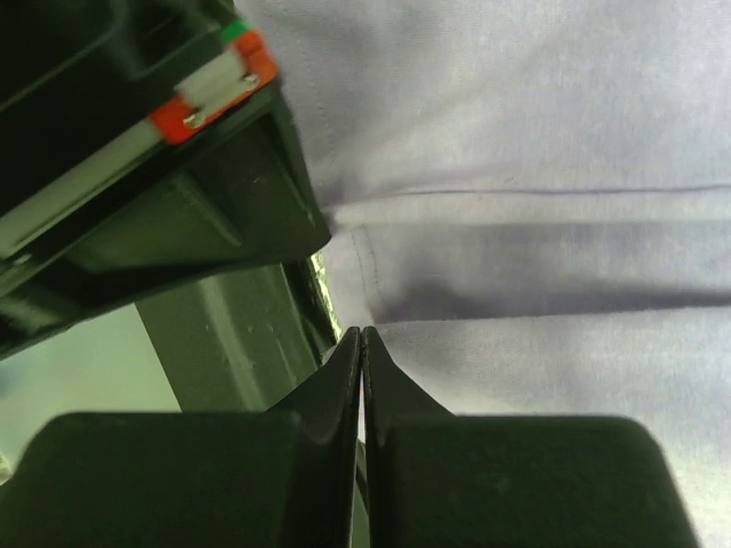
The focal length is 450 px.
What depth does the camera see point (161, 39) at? 6.0 cm.
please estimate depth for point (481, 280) 17.2 cm.
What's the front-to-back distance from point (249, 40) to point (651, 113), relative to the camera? 6.3 cm.
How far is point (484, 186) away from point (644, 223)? 5.1 cm.
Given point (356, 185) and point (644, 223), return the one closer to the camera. Point (644, 223).
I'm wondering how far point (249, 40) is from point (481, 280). 12.8 cm.
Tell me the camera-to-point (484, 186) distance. 15.7 cm.
